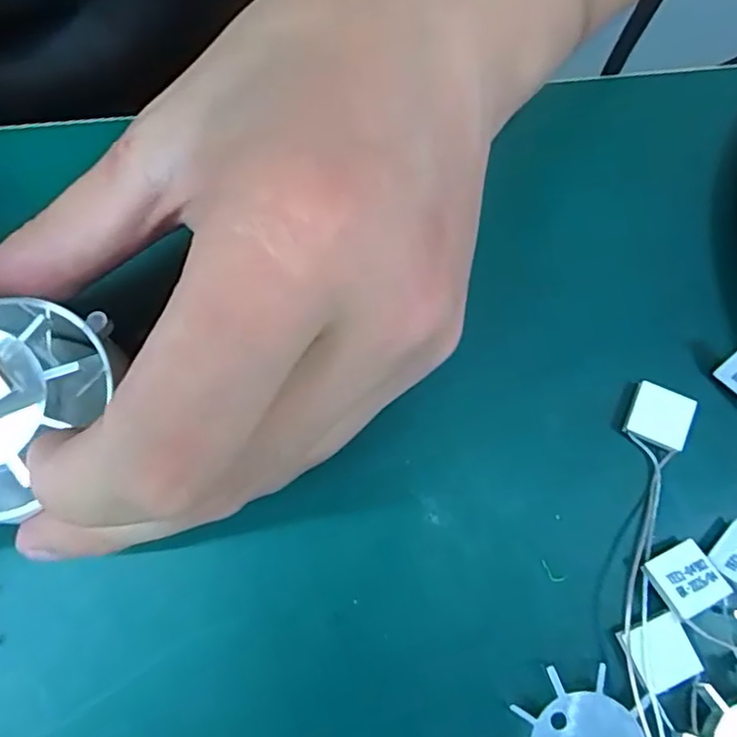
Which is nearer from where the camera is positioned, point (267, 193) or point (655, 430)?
point (267, 193)

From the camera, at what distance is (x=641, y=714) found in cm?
14.5

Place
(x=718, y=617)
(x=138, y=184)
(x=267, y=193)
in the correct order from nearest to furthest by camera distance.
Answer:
(x=267, y=193)
(x=138, y=184)
(x=718, y=617)

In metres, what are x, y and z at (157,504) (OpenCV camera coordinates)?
(-0.031, 0.020, 0.090)

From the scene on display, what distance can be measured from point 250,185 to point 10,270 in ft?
0.233

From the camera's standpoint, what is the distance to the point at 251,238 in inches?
3.66

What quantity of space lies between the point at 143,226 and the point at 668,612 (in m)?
0.159

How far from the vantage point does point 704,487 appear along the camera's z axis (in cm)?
16.9

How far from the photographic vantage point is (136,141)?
131mm

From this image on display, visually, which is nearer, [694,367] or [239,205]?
[239,205]

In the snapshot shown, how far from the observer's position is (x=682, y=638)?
153 millimetres

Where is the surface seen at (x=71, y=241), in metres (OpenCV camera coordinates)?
(-0.066, -0.028, 0.135)

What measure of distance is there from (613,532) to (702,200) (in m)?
0.107

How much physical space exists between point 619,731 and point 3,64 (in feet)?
1.084

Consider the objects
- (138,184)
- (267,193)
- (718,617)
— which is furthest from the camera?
(718,617)

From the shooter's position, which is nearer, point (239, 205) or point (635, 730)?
point (239, 205)

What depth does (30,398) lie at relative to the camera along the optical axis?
123 millimetres

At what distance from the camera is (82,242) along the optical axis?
0.136m

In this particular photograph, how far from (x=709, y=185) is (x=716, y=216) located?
1.2cm

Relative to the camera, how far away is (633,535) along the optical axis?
16.1 cm

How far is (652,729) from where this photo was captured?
0.475 feet

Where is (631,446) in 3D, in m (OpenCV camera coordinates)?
(0.073, 0.021, 0.167)

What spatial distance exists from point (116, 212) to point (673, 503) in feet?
0.526
